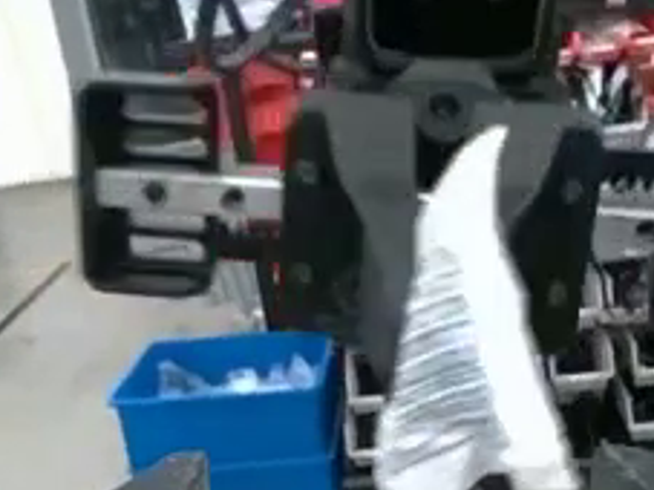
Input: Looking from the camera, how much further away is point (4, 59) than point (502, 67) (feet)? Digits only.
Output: 18.8
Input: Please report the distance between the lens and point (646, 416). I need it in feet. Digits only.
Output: 7.9
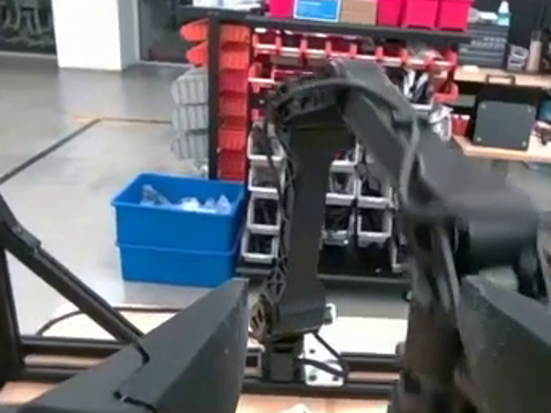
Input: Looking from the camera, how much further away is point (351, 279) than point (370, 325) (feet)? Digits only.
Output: 5.4
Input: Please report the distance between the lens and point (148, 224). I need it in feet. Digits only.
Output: 7.9
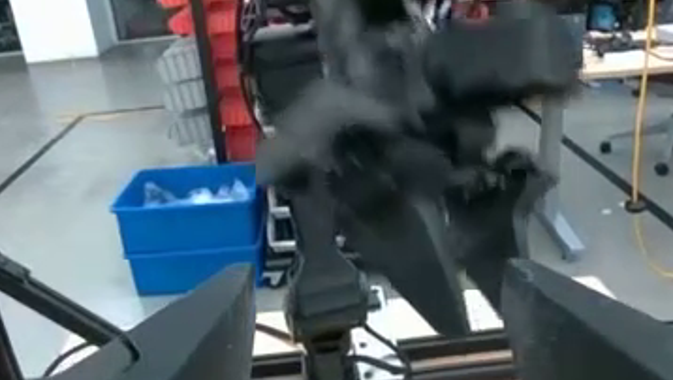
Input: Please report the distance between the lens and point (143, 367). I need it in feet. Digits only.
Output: 0.2
